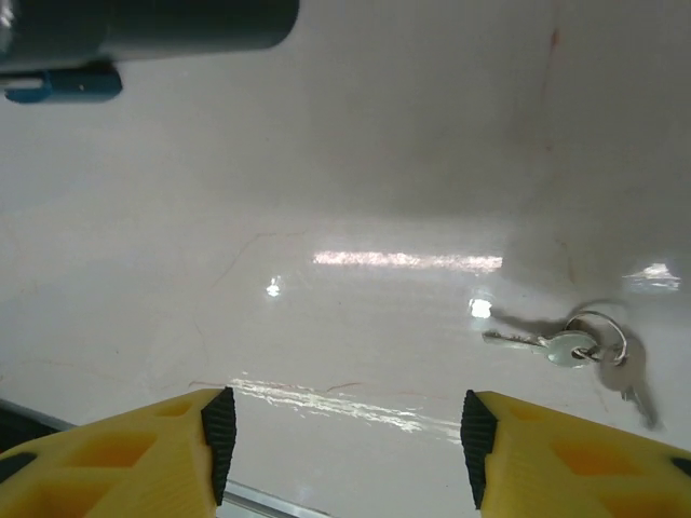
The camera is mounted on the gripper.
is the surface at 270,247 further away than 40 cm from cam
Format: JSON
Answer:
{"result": false}
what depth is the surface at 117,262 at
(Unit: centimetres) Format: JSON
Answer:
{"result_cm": 18.9}
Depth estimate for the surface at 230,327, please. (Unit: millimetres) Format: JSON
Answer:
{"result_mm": 175}
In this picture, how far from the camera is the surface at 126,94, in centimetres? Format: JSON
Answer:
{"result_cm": 14.7}
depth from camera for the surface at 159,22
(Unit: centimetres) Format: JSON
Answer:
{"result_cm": 7.6}
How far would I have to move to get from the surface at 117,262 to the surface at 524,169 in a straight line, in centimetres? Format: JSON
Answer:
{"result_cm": 17.1}
